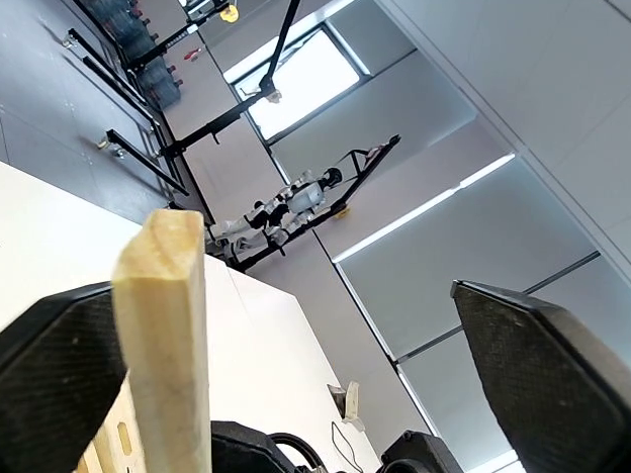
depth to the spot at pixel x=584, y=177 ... 1.92 m.
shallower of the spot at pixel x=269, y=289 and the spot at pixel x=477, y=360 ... The spot at pixel x=477, y=360.
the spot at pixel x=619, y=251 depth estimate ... 1.93 m.
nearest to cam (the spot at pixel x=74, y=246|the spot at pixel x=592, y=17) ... The spot at pixel x=74, y=246.
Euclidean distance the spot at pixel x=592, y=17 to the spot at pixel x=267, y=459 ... 2.14 m.
